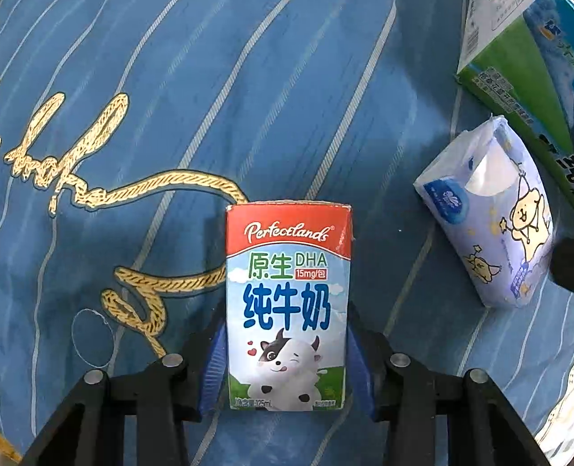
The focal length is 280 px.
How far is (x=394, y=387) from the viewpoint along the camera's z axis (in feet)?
0.222

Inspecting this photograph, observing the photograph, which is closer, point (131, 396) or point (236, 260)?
point (131, 396)

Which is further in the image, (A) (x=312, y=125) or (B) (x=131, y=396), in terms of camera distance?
(A) (x=312, y=125)

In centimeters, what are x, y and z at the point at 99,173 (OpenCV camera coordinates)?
(-9.6, -3.1, 11.5)

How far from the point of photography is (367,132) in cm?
12.7

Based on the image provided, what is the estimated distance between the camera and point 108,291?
0.113 metres

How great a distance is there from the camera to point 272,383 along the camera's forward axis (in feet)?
0.323

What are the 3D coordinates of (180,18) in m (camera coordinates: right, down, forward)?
(-0.063, -0.130, 0.119)

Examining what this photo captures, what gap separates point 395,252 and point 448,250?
3.5 cm

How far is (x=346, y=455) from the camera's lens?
117 millimetres

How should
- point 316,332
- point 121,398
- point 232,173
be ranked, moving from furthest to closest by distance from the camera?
point 232,173 > point 316,332 > point 121,398

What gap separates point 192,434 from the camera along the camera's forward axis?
111mm

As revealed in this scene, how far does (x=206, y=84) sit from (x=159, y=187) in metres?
0.057

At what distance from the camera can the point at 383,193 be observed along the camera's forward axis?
0.415 ft

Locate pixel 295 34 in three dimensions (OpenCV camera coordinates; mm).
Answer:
(5, -112, 126)

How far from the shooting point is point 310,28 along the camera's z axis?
12.7cm

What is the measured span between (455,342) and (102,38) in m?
0.286

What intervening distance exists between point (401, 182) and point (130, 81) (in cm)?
15.6

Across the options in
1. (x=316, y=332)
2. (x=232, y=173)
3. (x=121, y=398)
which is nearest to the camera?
(x=121, y=398)

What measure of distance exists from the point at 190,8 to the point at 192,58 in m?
0.046

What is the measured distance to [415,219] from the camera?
128 mm

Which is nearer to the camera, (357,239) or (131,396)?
(131,396)

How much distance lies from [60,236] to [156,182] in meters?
0.066
